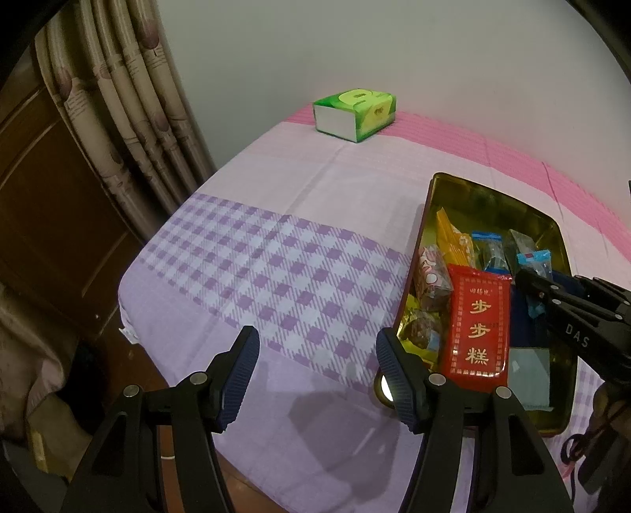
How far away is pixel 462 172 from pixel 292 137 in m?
0.29

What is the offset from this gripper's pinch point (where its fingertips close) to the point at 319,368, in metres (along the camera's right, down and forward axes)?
(0.002, 0.045, 0.048)

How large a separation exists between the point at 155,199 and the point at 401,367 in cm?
97.6

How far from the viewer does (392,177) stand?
0.986 feet

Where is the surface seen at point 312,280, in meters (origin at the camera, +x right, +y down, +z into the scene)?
(-0.004, 0.012, 0.223)

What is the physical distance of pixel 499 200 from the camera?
21.0 cm

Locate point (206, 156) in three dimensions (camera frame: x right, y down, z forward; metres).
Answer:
(-0.459, -0.460, 0.858)

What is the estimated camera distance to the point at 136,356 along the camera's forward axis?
75.0 centimetres

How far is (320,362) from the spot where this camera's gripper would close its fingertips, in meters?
0.07

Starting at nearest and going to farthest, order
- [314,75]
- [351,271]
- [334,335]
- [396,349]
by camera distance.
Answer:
[396,349] → [334,335] → [351,271] → [314,75]

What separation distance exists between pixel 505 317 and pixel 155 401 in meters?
0.22

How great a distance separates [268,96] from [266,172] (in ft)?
1.30

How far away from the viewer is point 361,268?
225 mm

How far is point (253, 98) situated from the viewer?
56.5 centimetres

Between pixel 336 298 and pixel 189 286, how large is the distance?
0.16 metres

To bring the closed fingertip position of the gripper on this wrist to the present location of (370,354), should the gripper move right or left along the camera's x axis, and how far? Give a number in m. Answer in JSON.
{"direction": "right", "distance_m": 0.043}

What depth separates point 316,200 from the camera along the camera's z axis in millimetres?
286

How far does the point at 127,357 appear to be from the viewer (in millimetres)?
745

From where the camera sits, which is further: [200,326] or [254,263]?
[254,263]

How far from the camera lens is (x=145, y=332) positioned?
0.21 m

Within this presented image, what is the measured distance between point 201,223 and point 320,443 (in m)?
0.28

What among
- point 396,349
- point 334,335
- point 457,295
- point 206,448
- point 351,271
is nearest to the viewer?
point 206,448

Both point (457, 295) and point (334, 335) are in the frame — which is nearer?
point (457, 295)

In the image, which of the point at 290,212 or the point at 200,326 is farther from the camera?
the point at 290,212

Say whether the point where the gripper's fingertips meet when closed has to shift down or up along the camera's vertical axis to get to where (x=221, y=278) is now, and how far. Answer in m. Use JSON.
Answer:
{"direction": "up", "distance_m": 0.023}

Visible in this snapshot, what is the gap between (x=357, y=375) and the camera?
173 millimetres

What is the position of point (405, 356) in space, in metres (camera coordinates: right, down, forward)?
(0.035, 0.036, 0.088)
